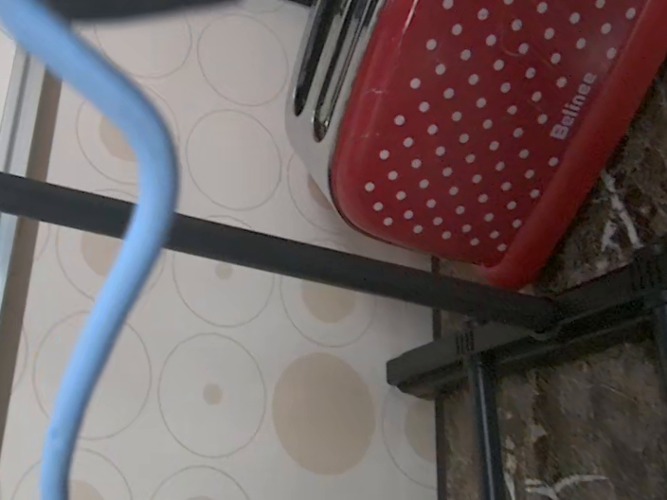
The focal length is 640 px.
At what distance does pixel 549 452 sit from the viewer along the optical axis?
0.52m

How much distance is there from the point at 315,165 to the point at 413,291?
12.1 cm

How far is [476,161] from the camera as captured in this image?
479mm

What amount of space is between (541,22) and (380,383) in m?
0.34

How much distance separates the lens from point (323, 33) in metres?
0.52

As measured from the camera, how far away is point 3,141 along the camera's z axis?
50.9 centimetres

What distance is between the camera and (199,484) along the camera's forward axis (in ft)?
1.79

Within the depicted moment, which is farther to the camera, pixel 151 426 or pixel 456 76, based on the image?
pixel 151 426

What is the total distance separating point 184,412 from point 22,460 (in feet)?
0.47

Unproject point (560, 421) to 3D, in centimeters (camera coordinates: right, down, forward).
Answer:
(15.3, 11.6, 51.5)

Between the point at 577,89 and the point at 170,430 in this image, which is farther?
the point at 170,430

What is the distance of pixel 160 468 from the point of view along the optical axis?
532 millimetres

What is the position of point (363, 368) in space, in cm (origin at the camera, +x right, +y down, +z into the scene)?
(2.1, 11.0, 65.4)

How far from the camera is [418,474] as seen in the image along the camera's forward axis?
2.125 ft

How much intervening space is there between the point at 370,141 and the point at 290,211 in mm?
225

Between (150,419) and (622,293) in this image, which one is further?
(150,419)

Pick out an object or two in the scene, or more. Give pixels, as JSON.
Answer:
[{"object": "light-blue wire hanger", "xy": [135, 226]}]

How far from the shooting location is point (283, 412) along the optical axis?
1.975 ft
